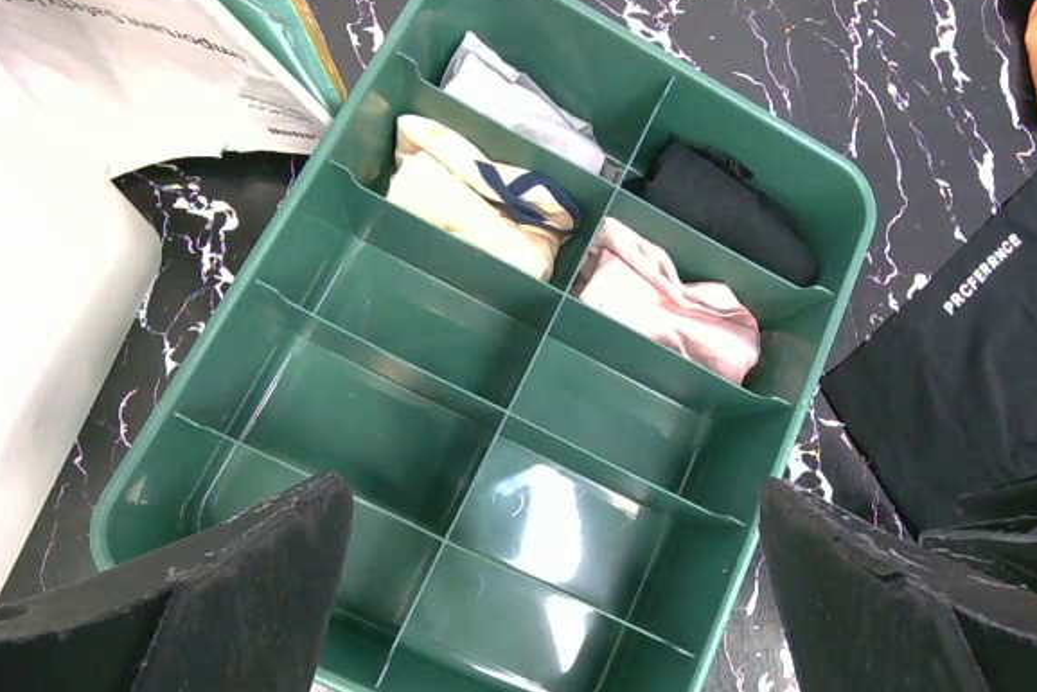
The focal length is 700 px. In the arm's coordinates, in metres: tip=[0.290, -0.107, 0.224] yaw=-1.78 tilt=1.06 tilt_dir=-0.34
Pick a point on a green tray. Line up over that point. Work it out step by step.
Green tray: pixel (834, 157)
Spot straight below the gripper: (469, 508)
Offset right in the image ~ 0.159 m
Offset up in the image ~ 0.166 m
Image right, in the arm's axes = (cos(yaw), sin(yaw)) = (cos(-1.78), sin(-1.78)) = (-0.208, -0.978)
Image up, in the arm's axes = (-sin(yaw), cos(yaw)) = (0.978, -0.208)
Move = offset right * image right + offset up * image up = 0.159 * (-0.208, -0.978) + 0.166 * (0.978, -0.208) = (0.129, -0.190) m
New position = tip + move = (0.290, -0.107) + (0.129, -0.190) = (0.419, -0.297) m
Length of the move = sqrt(0.129**2 + (-0.190)**2) = 0.230 m
Lined up to begin with (within 0.02 m)? 0.230 >= 0.02, so no
